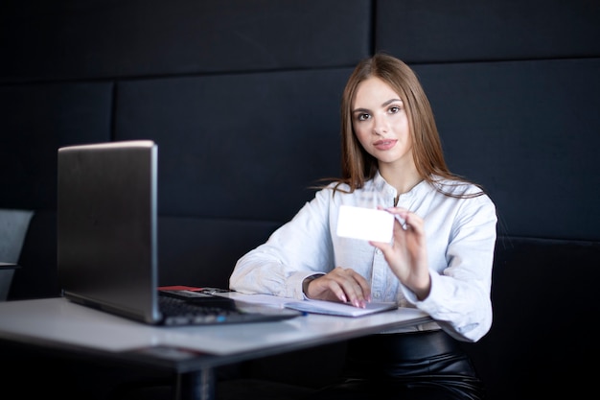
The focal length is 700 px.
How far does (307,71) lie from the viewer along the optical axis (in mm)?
2508

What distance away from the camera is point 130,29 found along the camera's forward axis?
2973 mm

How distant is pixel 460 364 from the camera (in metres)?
1.68

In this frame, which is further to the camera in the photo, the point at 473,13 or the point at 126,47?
the point at 126,47

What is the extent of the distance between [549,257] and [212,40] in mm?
1508

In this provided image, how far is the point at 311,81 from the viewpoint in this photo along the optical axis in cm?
249

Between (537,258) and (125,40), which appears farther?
(125,40)

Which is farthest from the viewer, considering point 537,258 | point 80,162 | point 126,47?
point 126,47

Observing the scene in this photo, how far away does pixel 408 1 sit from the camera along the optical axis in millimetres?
2303

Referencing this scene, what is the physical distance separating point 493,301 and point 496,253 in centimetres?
14

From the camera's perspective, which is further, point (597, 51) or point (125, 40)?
point (125, 40)

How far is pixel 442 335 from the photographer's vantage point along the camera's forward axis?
66.5 inches

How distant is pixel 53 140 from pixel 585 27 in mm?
2188

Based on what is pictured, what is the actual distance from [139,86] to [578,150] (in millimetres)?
1730

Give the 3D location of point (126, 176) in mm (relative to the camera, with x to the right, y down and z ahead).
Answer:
(-295, -41, 1201)

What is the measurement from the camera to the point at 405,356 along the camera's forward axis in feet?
5.44

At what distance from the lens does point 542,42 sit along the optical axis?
82.5 inches

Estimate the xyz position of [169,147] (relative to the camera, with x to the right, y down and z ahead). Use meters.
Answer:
(-0.52, -0.21, 2.81)

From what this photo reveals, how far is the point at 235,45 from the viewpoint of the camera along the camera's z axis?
2686mm

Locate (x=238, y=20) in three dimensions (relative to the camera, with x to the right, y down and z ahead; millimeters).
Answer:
(-235, -682, 2684)

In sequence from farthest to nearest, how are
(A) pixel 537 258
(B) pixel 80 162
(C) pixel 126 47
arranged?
(C) pixel 126 47 → (A) pixel 537 258 → (B) pixel 80 162

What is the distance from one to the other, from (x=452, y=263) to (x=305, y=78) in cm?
111

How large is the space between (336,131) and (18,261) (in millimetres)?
1442
